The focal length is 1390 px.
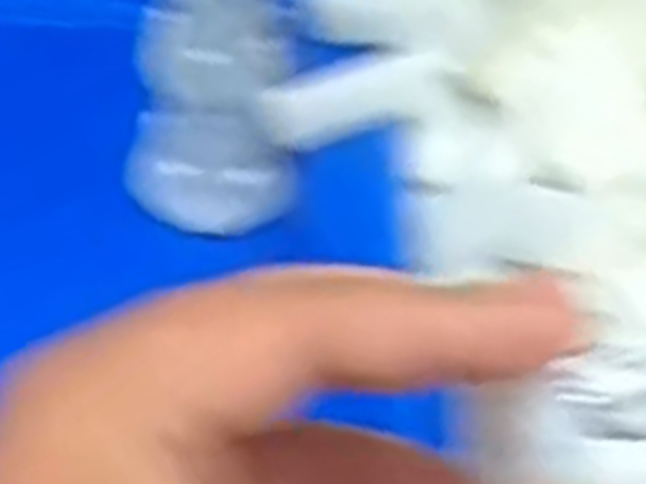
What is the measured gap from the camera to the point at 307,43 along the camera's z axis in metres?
0.394

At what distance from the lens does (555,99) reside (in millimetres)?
393

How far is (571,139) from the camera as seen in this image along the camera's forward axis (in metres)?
0.393

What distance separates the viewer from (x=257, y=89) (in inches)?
15.23

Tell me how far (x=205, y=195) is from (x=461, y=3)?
0.089m

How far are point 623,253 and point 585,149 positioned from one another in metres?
0.036

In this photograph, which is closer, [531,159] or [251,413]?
[251,413]

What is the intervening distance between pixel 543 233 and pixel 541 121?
0.138 ft

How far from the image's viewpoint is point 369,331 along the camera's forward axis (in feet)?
0.740

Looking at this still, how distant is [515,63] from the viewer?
39.3 centimetres

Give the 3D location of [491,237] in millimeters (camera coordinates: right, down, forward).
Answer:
(44, -1, 368)

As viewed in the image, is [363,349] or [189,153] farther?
[189,153]

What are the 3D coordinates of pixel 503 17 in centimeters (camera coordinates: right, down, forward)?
(5.0, -6.2, 38.8)

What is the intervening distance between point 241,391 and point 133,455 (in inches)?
0.79

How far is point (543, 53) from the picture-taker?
0.393 meters

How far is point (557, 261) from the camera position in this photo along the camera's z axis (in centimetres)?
36.4

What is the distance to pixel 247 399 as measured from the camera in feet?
0.727

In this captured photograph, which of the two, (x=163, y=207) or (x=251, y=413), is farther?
(x=163, y=207)

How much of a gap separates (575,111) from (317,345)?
0.626 ft

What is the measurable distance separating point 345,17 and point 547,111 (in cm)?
6.2

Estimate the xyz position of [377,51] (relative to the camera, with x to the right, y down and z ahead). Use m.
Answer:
(0.015, -0.054, 0.396)
